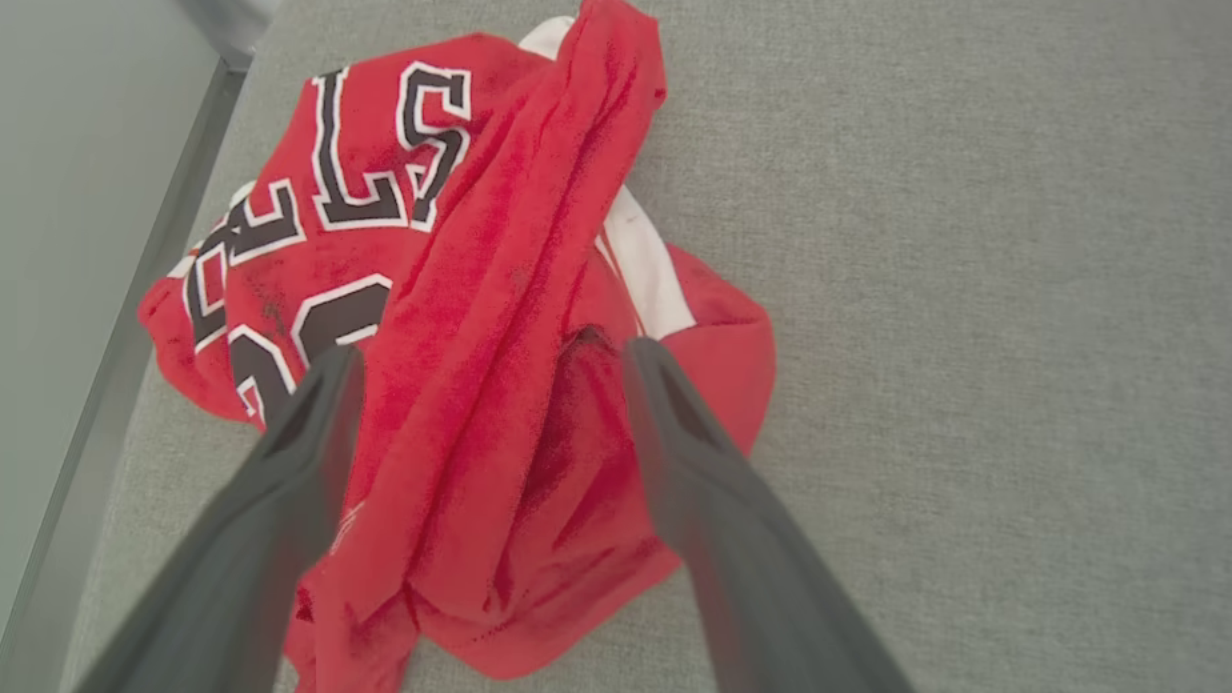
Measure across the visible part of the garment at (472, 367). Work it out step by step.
Actual size ≈ 19.2 cm
Edges: (357, 65), (576, 640)
Size in pixels = √((576 - 357)² + (640 - 65)²) = 615 px
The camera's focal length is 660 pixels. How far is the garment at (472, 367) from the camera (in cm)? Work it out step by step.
Depth = focal length × actual size / size in pixels = 660 × 19.2 / 615 = 20.6 cm
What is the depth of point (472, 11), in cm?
30.7
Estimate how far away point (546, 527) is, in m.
0.185
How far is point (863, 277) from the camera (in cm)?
23.2
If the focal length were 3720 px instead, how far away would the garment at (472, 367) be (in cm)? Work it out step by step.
Depth = focal length × actual size / size in pixels = 3720 × 19.2 / 615 = 116.1 cm
